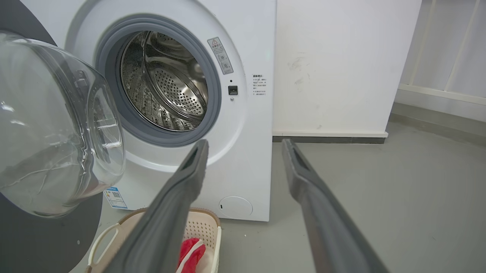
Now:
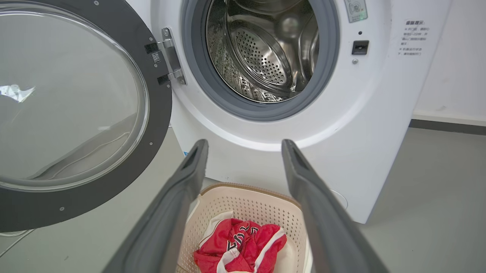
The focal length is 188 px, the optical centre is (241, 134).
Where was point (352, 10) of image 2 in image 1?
[223, 67]
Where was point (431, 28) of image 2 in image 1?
[267, 79]
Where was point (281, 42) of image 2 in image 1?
[194, 81]
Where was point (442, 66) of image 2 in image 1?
[314, 98]
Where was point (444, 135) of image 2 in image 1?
[325, 147]
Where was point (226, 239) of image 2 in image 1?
hidden
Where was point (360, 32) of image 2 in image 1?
[231, 80]
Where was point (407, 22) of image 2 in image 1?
[253, 76]
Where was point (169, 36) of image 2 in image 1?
[83, 76]
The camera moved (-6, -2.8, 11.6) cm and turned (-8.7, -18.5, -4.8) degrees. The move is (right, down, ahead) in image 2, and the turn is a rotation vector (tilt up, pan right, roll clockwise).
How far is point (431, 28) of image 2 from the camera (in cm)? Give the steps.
In image 1: (267, 79)
Lens distortion: too large to triangulate
Estimated depth ≈ 23.6 cm
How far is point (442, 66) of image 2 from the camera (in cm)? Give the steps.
In image 1: (314, 98)
Lens distortion: too large to triangulate
Estimated depth ≈ 67.6 cm
